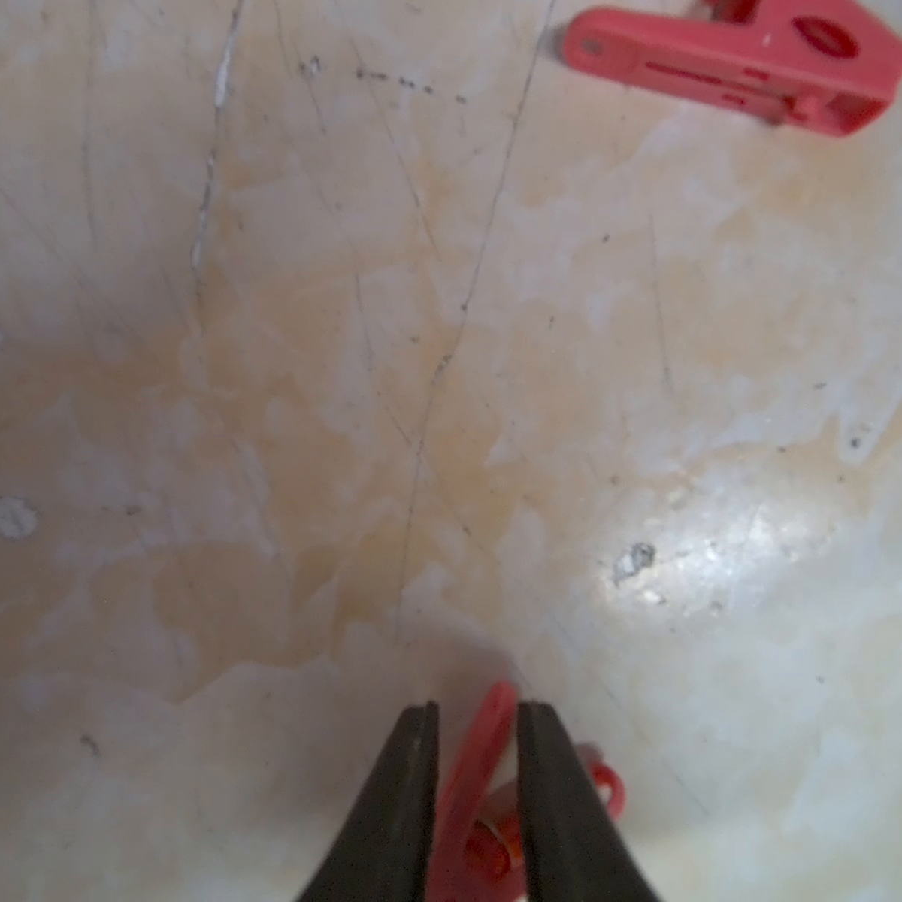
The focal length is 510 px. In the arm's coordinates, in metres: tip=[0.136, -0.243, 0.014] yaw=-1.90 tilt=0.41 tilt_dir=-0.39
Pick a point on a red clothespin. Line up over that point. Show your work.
Red clothespin: pixel (479, 750)
Where the gripper would land: (471, 717)
Offset right in the picture ≈ 0.001 m
Offset up in the picture ≈ -0.006 m
Picture right, in the arm's axes = (cos(yaw), sin(yaw)) = (cos(-1.90), sin(-1.90)) = (-0.323, -0.946)
Picture up, in the arm's axes = (-sin(yaw), cos(yaw)) = (0.946, -0.323)
Move = offset right × picture right + offset up × picture up = 0.001 × (-0.323, -0.946) + (-0.006) × (0.946, -0.323) = (-0.006, 0.001) m
Target = tip + move = (0.136, -0.243) + (-0.006, 0.001) = (0.130, -0.242) m
Distance to move = √((-0.006)² + 0.001²) = 0.006 m
Lined up before the move (within 0.02 m)? 0.006 < 0.02, so yes
